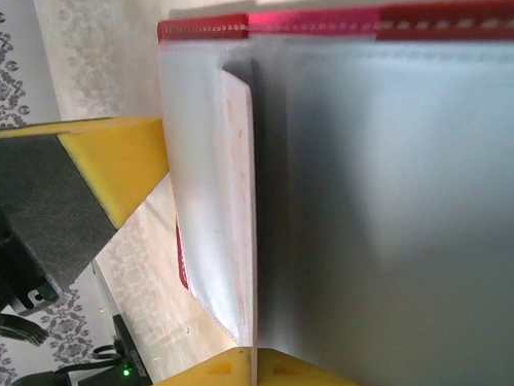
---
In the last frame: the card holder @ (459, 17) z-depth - 5 cm
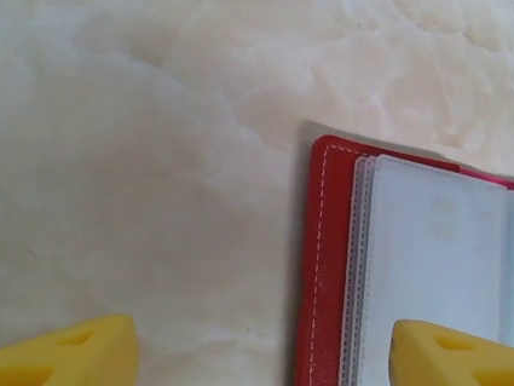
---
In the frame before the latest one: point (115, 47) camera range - 21 cm
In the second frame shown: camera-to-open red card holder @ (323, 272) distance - 14 cm
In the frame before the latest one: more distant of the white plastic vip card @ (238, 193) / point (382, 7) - the white plastic vip card @ (238, 193)
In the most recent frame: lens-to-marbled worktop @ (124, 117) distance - 12 cm
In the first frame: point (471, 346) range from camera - 6 cm
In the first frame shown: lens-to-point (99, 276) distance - 62 cm
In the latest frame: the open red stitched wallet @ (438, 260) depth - 15 cm
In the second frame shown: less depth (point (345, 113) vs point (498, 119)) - point (345, 113)
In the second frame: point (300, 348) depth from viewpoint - 13 cm
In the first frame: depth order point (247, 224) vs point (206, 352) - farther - point (206, 352)
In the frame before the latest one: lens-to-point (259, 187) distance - 11 cm
